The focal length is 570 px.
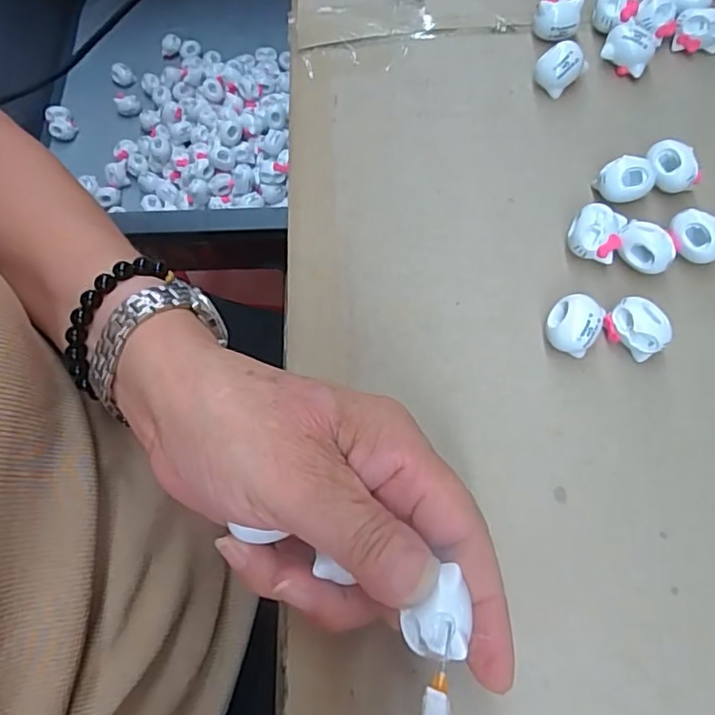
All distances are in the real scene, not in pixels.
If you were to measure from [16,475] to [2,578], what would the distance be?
0.110ft

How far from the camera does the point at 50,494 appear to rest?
23.2cm

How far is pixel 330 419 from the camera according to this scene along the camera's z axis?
7.28 inches

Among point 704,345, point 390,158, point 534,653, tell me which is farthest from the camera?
point 390,158

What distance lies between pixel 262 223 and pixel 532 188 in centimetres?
23.0

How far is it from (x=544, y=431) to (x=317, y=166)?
175 millimetres

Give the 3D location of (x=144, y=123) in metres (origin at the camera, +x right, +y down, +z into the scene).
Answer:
(-0.229, -0.254, 0.597)

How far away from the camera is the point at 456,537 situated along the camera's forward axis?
0.190 meters

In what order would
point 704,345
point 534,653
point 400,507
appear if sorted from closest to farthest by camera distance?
point 400,507, point 534,653, point 704,345

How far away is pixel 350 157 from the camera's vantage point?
29.5cm

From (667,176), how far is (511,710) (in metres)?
0.237

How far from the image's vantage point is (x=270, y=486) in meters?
0.178

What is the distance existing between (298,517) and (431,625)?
0.050 m

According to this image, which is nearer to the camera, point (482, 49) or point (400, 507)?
point (400, 507)

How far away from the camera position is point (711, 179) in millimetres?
272

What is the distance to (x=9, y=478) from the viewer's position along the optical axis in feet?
0.691

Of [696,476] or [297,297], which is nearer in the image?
[696,476]

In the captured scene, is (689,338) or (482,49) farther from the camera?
(482,49)

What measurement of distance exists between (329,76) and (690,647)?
321 mm

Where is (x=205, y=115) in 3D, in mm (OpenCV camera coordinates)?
(-159, -256, 576)

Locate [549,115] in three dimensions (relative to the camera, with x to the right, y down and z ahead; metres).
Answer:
(0.104, -0.132, 0.292)

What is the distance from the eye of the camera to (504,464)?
248 millimetres

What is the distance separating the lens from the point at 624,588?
23.3 cm
